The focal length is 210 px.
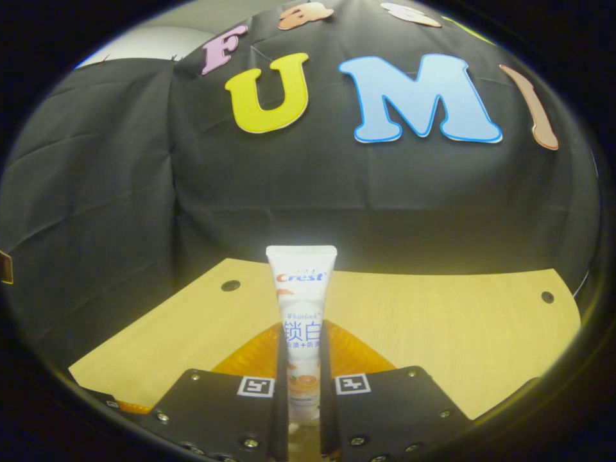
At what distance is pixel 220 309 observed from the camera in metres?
0.433

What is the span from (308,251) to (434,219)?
1.456 feet

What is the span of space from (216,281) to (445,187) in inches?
27.34

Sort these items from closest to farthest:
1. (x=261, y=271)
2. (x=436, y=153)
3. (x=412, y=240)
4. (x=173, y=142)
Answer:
1. (x=436, y=153)
2. (x=412, y=240)
3. (x=261, y=271)
4. (x=173, y=142)

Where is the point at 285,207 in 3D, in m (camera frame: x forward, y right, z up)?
(0.642, -0.071, 0.083)

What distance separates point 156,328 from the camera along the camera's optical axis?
0.347m

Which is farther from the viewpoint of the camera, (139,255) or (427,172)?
(139,255)

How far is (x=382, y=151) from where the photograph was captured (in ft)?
1.493

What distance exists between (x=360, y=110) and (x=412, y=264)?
487 mm

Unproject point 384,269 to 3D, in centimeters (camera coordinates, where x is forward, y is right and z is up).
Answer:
(55.2, 21.9, -12.4)

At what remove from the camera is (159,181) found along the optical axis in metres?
0.773

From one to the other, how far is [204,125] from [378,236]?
2.718 feet

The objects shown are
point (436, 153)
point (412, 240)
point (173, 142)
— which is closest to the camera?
point (436, 153)

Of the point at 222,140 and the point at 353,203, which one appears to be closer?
the point at 353,203

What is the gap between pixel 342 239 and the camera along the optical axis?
58.6 centimetres

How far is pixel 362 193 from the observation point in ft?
1.697

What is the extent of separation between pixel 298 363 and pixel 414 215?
0.471 m

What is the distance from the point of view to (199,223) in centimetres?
82.2

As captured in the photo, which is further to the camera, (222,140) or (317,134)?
(222,140)

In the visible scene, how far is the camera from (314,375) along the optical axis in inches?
4.14

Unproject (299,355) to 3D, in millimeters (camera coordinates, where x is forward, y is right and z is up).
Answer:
(109, -4, -89)

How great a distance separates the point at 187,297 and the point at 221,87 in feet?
2.909

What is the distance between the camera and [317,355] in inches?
4.35
